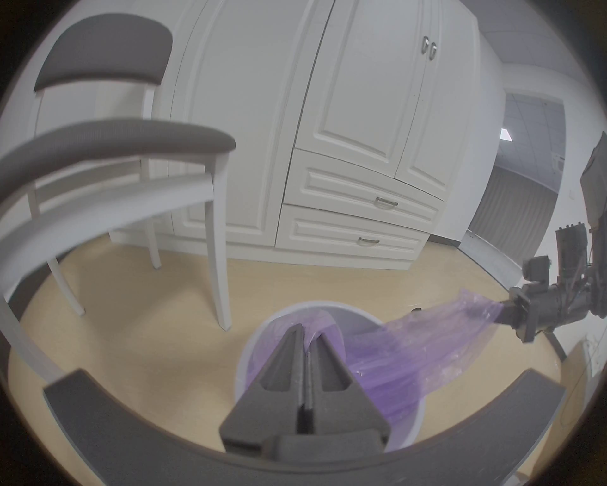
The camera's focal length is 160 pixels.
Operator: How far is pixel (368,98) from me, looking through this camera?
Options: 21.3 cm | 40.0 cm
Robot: 40.0 cm
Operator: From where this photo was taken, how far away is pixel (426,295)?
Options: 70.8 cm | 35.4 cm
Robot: 70.8 cm
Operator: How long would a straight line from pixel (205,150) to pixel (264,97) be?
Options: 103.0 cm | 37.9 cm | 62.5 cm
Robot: 37.9 cm
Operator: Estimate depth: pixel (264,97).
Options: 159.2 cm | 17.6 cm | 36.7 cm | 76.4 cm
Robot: 36.7 cm
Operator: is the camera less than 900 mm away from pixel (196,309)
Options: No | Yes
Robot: Yes
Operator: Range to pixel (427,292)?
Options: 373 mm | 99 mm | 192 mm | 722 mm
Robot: 722 mm
